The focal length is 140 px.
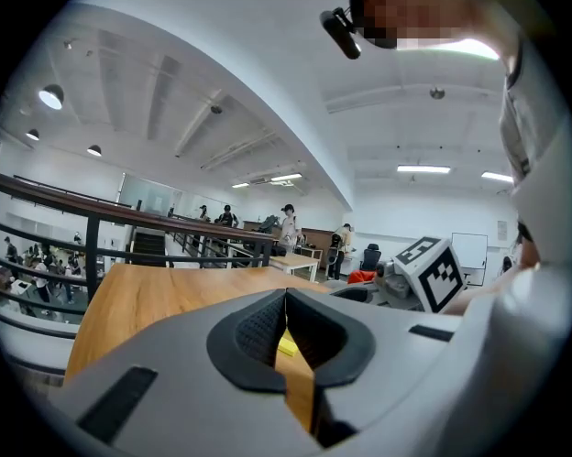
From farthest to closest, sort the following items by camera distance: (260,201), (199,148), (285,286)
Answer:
1. (260,201)
2. (199,148)
3. (285,286)

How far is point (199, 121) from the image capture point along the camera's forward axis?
8.297 feet

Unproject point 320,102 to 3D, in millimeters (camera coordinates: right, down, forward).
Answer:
(581, -2100, 1759)

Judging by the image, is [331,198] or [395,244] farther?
[331,198]

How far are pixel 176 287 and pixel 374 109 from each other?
3.364 metres

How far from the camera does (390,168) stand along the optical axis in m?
3.166

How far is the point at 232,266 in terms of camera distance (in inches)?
80.21

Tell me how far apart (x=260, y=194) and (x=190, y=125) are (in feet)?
12.785

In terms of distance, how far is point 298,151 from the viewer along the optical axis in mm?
1642

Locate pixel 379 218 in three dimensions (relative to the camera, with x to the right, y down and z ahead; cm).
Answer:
(281.7, -28.8, 372.6)

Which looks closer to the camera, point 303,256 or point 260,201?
point 303,256

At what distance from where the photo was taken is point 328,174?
7.015ft

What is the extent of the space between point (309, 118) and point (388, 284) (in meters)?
2.105

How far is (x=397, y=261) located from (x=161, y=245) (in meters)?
6.065

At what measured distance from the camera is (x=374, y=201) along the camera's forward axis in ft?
12.634

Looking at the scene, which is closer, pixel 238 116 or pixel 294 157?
pixel 238 116

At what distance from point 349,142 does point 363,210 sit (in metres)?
2.123

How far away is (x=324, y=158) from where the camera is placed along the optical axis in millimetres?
1960

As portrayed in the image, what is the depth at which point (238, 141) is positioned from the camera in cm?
349.0

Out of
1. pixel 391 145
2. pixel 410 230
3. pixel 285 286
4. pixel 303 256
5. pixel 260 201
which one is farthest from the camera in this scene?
pixel 260 201

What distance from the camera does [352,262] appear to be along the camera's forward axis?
3866 millimetres

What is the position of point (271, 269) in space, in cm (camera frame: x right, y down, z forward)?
(-10.7, 31.2, 101.7)

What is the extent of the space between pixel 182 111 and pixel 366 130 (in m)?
4.400
